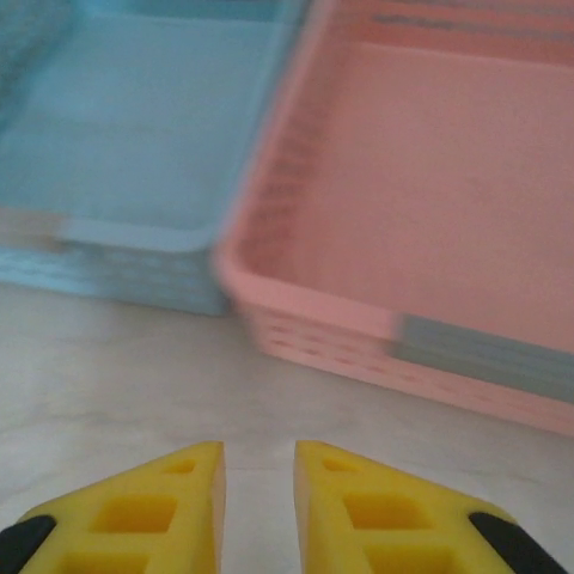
Operator: Along the horizontal axis, is the end effector left of the pink plastic basket at column 444, row 182?
a. No
b. Yes
Robot: b.
Operator: Which way, right or left, must a person slide the blue basket at column 63, row 140 in this image to put it in line with the gripper?
a. right
b. left
Robot: a.
